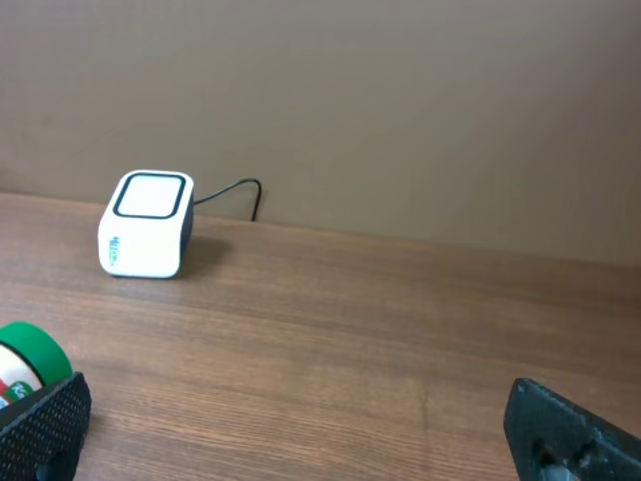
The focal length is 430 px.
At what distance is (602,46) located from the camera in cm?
51.0

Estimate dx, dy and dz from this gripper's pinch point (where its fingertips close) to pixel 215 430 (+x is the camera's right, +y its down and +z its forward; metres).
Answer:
(-0.070, 0.101, 0.210)

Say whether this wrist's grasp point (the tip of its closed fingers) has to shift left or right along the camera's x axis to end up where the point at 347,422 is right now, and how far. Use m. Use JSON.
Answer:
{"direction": "right", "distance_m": 0.026}

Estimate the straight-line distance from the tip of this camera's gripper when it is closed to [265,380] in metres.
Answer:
0.28

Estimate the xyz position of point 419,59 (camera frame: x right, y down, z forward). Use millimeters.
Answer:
(120, -220, 530)

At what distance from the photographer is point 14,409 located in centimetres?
7.1

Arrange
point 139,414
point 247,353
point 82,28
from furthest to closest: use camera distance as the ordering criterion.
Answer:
point 82,28
point 247,353
point 139,414

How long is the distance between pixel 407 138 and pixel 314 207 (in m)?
0.16

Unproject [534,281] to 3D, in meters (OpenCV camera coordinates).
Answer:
(0.271, 0.051, 0.561)

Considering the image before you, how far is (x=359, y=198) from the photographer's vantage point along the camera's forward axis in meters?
0.62

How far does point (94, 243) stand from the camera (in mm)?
535

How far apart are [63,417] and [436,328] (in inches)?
15.97

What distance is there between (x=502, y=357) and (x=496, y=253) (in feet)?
0.80

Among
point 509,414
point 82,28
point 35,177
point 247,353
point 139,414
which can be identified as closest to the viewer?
point 509,414

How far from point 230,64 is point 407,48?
22.2cm

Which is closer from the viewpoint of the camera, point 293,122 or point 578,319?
point 578,319

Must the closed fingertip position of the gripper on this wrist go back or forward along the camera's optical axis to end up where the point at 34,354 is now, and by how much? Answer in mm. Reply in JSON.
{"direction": "forward", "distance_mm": 177}

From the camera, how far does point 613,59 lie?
0.52m

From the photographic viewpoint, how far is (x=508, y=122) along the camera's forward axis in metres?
0.56

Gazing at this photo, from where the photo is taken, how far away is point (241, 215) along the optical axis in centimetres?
64.2

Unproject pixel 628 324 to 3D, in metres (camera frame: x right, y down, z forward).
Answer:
(0.340, 0.092, 0.493)

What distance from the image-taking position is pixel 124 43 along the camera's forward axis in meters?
0.55

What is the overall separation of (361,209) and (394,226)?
0.06 m

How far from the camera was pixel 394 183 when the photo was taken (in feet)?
1.98

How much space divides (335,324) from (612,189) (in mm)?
423

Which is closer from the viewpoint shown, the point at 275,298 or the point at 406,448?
the point at 406,448

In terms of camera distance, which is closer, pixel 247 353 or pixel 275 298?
pixel 247 353
